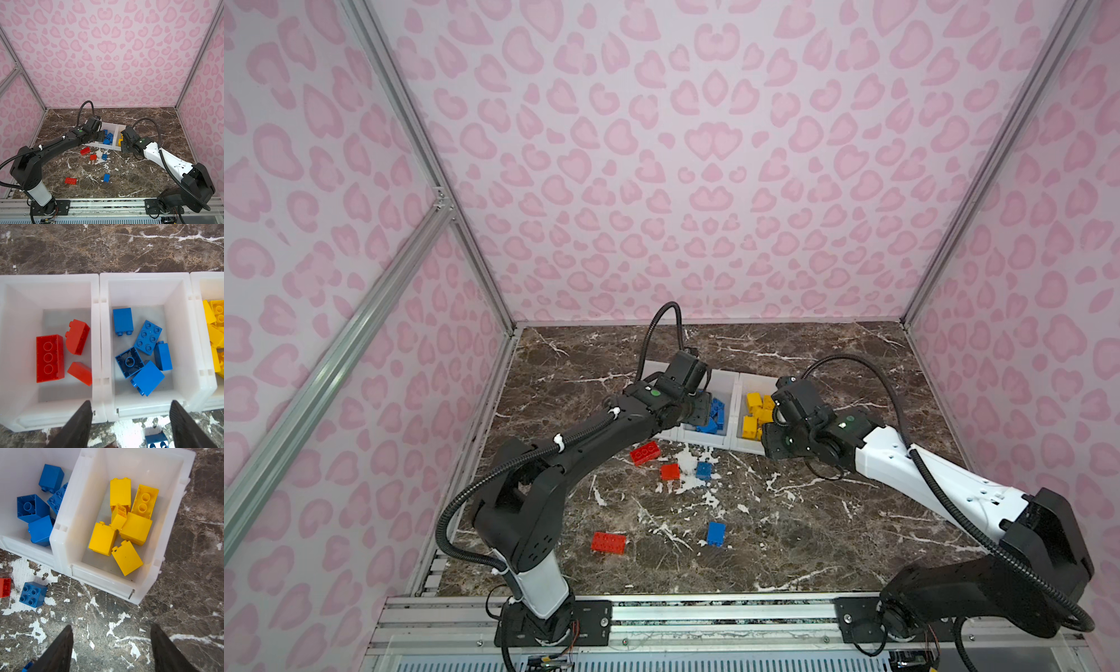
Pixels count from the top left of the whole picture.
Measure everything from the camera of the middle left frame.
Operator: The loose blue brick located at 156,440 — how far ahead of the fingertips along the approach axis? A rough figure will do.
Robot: about 4 cm
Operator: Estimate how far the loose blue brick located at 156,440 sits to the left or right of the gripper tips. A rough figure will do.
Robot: right by 4 cm
